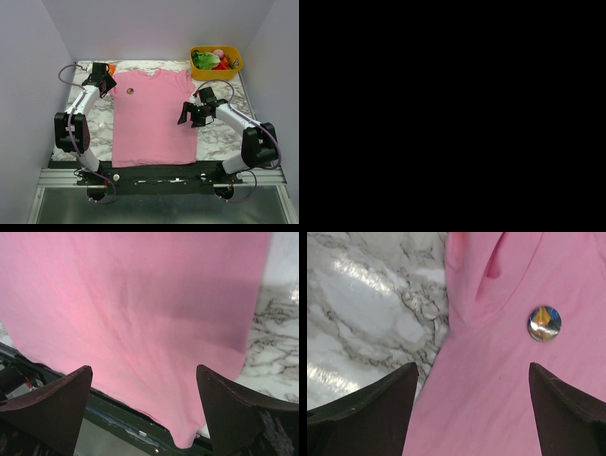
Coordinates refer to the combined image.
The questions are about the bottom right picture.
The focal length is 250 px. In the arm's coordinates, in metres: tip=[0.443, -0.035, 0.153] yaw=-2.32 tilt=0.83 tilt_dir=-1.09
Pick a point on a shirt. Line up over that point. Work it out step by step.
Shirt: pixel (584, 277)
Going straight down, the gripper lands at: (435, 343)
Error right in the image ~ 0.191 m
Error up in the image ~ 0.078 m
Image right, in the arm's axes = (cos(yaw), sin(yaw)) = (cos(-2.32), sin(-2.32)) = (-0.681, -0.732)
Image up, in the arm's axes = (-sin(yaw), cos(yaw)) = (0.732, -0.681)
Move = error right * image right + error up * image up = 0.191 * (-0.681, -0.732) + 0.078 * (0.732, -0.681) = (-0.073, -0.193) m
New position = tip + move = (0.443, -0.035) + (-0.073, -0.193) = (0.370, -0.228) m
Distance to move = sqrt((-0.073)**2 + (-0.193)**2) = 0.206 m
Lined up before moving (within 0.02 m)? 0.206 >= 0.02, so no
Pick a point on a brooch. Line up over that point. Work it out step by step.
Brooch: pixel (545, 323)
Going straight down, the gripper lands at: (435, 343)
Error right in the image ~ 0.133 m
Error up in the image ~ 0.020 m
Image right, in the arm's axes = (cos(yaw), sin(yaw)) = (cos(-2.32), sin(-2.32)) = (-0.681, -0.732)
Image up, in the arm's axes = (-sin(yaw), cos(yaw)) = (0.732, -0.681)
Move = error right * image right + error up * image up = 0.133 * (-0.681, -0.732) + 0.020 * (0.732, -0.681) = (-0.076, -0.111) m
New position = tip + move = (0.443, -0.035) + (-0.076, -0.111) = (0.367, -0.146) m
Distance to move = sqrt((-0.076)**2 + (-0.111)**2) = 0.135 m
Lined up before moving (within 0.02 m)? 0.135 >= 0.02, so no
